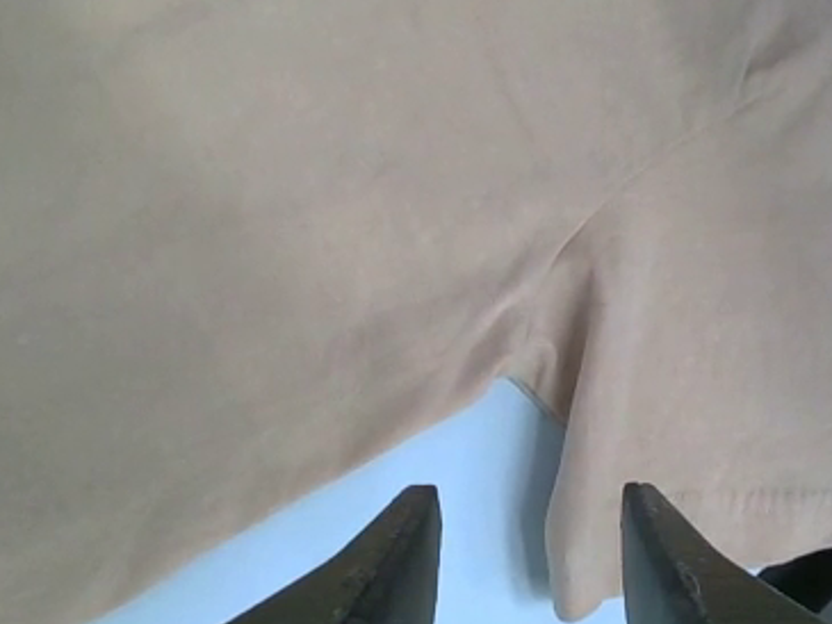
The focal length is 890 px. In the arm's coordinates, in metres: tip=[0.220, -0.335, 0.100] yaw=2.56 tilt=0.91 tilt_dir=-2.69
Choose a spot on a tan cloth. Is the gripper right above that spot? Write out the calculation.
Tan cloth: pixel (217, 156)
Spot straight below the gripper: (335, 432)
Gap right in the image ≈ -0.026 m
Gap up in the image ≈ 0.067 m
Image right, in the arm's axes = (cos(yaw), sin(yaw)) = (cos(2.56), sin(2.56)) = (-0.836, 0.549)
Image up, in the arm's axes = (-sin(yaw), cos(yaw)) = (-0.549, -0.836)
Move = gap right * image right + gap up * image up = -0.026 * (-0.836, 0.549) + 0.067 * (-0.549, -0.836) = (-0.015, -0.070) m
Target = tip + move = (0.220, -0.335) + (-0.015, -0.070) = (0.205, -0.405) m
Length of the move = sqrt((-0.015)^2 + (-0.070)^2) = 0.072 m
Lined up (within 0.02 m)? 0.072 >= 0.02, so no
